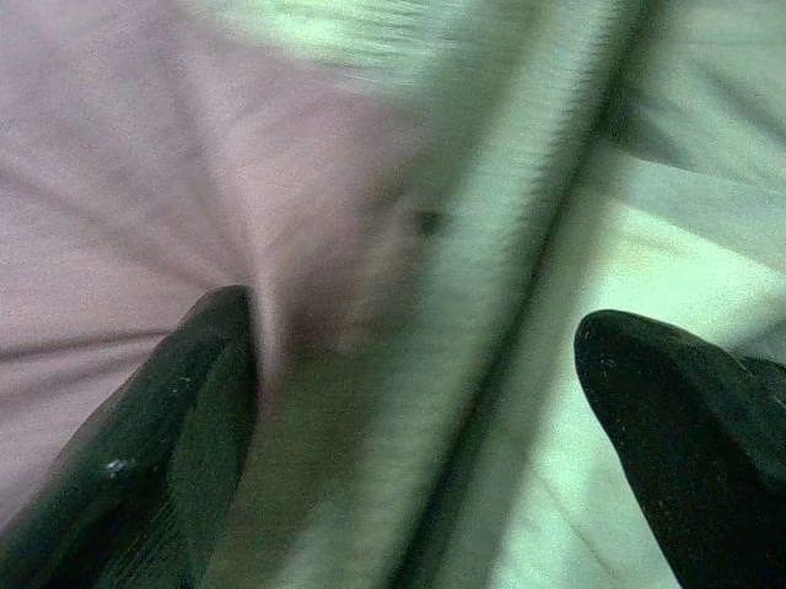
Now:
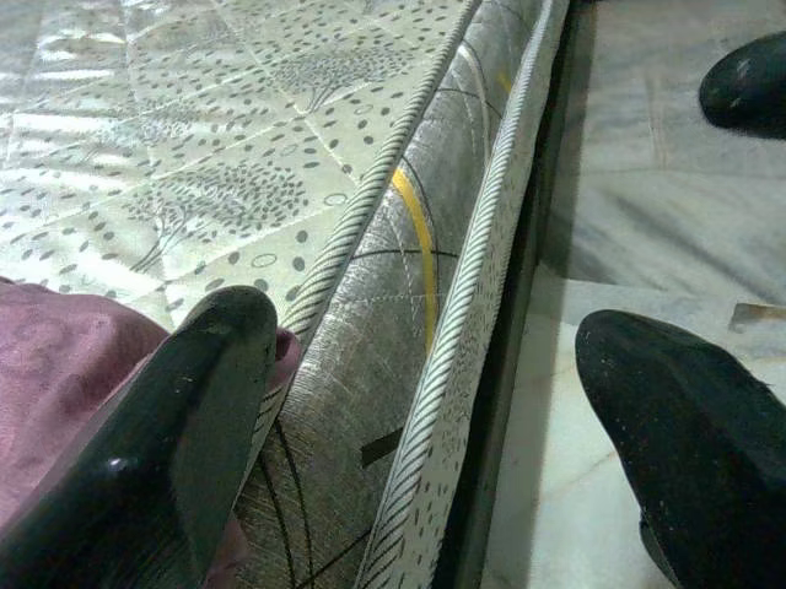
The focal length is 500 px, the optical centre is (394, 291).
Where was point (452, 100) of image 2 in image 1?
out of view
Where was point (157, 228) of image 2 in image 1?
out of view
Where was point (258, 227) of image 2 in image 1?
out of view
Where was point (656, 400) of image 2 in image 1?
on the gripper
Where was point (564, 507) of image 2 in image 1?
hidden
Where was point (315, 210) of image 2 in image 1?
out of view
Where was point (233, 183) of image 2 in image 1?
out of view
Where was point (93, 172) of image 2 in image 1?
out of view
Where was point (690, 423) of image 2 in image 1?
on the gripper
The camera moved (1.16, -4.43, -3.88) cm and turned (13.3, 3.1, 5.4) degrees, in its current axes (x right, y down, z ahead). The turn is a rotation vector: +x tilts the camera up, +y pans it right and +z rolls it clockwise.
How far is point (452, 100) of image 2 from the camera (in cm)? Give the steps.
Same point in image 1: out of view, so can't triangulate
Estimated depth ≈ 30.7 cm
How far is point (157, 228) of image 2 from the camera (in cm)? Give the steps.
Same point in image 1: out of view, so can't triangulate
Estimated depth ≈ 25.6 cm
